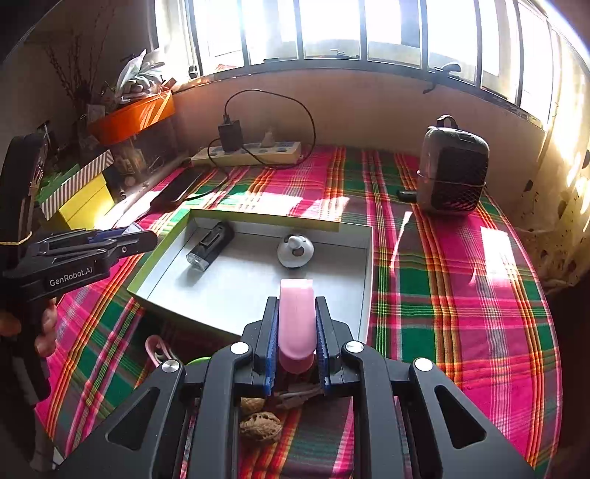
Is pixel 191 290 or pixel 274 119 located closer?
pixel 191 290

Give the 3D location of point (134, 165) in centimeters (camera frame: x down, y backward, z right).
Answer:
(-21.7, -46.2, -42.1)

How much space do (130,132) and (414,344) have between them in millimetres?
656

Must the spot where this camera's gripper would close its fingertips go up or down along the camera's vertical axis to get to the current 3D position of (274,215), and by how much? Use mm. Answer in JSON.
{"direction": "up", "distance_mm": 73}

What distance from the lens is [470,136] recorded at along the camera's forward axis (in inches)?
8.38

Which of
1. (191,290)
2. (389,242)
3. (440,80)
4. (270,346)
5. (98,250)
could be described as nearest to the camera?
(270,346)

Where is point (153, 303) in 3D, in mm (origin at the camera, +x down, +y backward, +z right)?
(55, -185, -135)

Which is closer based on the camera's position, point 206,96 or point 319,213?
point 319,213

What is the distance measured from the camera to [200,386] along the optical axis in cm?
6.4

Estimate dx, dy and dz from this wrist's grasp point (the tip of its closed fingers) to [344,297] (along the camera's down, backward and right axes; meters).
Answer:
(0.013, -0.088, 0.049)

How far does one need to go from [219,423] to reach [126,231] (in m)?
0.191

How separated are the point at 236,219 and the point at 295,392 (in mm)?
212

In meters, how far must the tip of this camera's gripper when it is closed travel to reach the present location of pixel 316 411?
0.096

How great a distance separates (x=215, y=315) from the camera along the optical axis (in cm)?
21.3

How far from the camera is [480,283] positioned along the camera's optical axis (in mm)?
205

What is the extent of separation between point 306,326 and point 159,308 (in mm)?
164

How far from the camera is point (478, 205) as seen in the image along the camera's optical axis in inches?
12.59

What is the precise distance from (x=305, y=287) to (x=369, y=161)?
414 millimetres

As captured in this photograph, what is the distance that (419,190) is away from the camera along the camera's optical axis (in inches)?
11.56

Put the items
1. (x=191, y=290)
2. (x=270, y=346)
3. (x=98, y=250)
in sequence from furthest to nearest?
(x=191, y=290) > (x=98, y=250) > (x=270, y=346)

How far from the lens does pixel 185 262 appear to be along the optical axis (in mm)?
267

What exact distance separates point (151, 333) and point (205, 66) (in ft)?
2.122

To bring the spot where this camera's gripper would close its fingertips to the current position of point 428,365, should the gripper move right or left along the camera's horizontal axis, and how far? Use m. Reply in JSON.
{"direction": "right", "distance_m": 0.047}

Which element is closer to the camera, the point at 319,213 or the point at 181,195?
the point at 319,213

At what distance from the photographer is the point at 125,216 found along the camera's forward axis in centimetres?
37.3

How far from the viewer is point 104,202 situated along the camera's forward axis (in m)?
0.398

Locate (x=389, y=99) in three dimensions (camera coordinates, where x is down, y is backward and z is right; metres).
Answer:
(-0.326, -0.390, 0.213)
